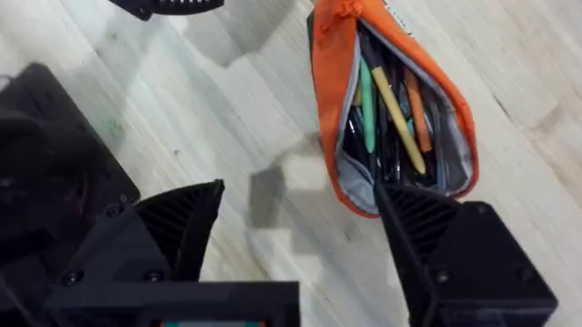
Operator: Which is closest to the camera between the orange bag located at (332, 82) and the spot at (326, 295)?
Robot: orange bag located at (332, 82)
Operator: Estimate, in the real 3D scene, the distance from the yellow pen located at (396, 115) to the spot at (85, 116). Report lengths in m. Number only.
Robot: 0.358
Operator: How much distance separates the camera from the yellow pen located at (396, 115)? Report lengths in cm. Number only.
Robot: 31.0
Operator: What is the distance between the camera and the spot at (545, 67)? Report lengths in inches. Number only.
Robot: 13.3
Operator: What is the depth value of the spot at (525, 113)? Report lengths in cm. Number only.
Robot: 34.3
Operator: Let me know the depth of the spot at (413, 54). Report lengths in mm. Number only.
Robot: 266
